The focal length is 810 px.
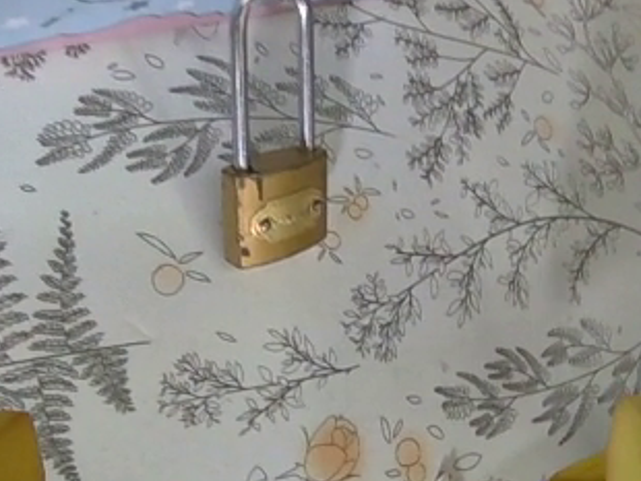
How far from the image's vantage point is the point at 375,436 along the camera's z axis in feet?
0.763

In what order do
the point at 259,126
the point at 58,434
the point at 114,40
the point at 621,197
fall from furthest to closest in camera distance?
the point at 621,197 → the point at 259,126 → the point at 114,40 → the point at 58,434

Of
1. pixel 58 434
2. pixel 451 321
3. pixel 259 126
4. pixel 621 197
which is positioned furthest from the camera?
pixel 621 197

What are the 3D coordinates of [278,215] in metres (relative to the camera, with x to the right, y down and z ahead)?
(-0.011, -0.007, 0.205)

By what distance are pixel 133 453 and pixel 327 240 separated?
0.079 meters

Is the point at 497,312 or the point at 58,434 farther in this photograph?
the point at 497,312

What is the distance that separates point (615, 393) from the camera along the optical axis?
0.294m

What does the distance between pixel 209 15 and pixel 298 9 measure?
0.040 m

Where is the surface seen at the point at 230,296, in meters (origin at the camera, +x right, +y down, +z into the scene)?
(-0.024, 0.014, 0.214)

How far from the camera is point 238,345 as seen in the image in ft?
0.699

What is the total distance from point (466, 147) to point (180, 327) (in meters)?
0.121

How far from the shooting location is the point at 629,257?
0.313m

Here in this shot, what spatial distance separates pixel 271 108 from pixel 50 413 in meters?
0.101

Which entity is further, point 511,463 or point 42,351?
point 511,463

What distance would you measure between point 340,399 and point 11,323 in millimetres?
91

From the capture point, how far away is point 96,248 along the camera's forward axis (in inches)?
7.69

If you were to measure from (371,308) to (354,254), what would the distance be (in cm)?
1.6

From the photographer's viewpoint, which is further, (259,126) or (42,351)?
(259,126)

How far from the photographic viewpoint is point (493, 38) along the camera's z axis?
0.291m

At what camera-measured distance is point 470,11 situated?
0.937 ft

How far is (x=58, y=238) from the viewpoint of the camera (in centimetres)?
19.1

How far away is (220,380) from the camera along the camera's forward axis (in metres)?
0.209

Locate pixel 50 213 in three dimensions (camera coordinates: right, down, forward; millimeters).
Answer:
(-64, -7, 190)
